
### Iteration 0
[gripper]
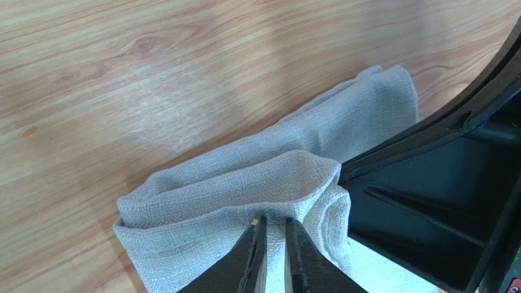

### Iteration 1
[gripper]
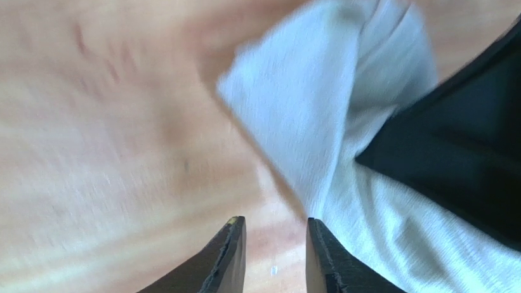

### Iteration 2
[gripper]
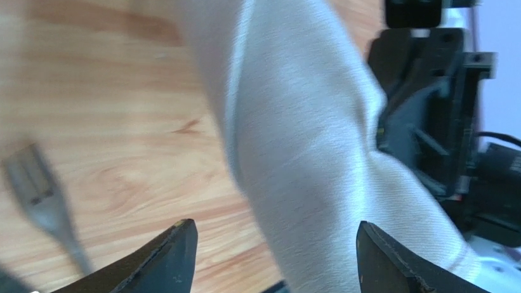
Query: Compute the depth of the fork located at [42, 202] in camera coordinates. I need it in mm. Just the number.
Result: 225
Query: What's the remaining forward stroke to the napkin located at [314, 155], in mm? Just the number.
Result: 34

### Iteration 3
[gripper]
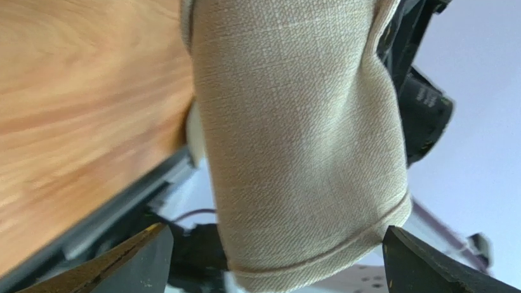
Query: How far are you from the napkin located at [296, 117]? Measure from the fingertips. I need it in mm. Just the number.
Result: 42

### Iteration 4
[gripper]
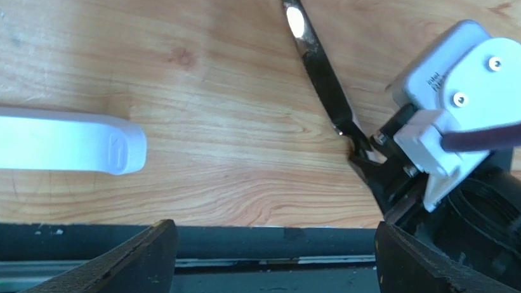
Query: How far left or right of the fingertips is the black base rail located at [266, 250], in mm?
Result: 10 left

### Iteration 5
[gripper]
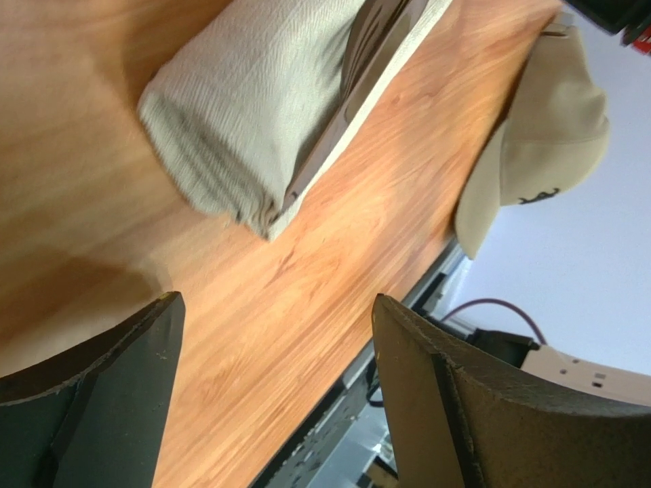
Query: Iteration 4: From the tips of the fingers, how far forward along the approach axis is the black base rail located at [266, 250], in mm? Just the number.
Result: 95
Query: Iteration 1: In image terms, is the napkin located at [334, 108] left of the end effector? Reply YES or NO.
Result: NO
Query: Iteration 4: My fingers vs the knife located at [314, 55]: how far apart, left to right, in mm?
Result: 24 right
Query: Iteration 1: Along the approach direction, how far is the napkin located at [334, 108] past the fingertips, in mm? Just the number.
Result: 45
